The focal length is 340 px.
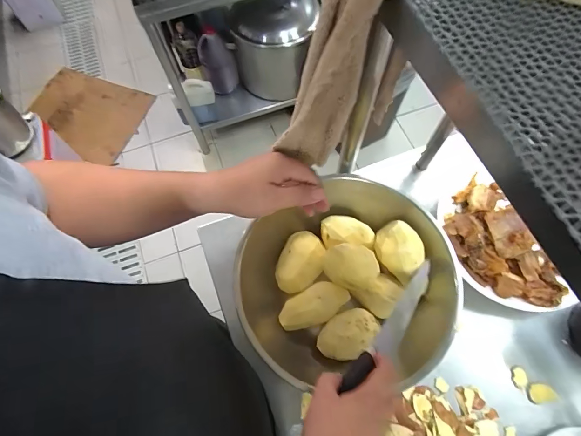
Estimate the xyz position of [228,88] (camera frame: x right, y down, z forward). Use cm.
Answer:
(-31.2, -64.9, 169.9)

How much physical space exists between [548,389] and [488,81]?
20.27 inches

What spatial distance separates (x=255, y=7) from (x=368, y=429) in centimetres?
158.2

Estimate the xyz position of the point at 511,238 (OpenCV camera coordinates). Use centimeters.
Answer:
(36.0, 3.3, 55.1)

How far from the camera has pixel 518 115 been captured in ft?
0.688

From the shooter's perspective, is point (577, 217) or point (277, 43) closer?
point (577, 217)

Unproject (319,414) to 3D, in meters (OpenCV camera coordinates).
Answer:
(0.028, 0.187, 0.322)

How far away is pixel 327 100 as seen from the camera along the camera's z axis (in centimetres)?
33.7

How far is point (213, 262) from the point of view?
0.593m

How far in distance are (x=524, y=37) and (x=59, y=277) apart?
340 millimetres

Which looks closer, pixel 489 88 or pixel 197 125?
pixel 489 88

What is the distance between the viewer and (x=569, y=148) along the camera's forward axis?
19.8cm

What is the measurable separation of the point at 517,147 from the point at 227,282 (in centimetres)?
46.7

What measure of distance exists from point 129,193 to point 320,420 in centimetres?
31.3

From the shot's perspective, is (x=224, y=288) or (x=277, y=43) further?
(x=277, y=43)

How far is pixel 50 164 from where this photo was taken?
37.7 centimetres

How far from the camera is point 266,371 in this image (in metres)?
0.579

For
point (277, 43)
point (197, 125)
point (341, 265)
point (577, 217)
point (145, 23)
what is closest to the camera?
point (577, 217)

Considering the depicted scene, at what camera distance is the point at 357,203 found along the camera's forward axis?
55.7cm

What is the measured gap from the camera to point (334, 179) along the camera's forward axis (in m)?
0.538

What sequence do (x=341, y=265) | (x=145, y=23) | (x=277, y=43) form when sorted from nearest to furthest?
1. (x=341, y=265)
2. (x=145, y=23)
3. (x=277, y=43)

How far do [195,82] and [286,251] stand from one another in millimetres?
1235

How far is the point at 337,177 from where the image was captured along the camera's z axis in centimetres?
53.7
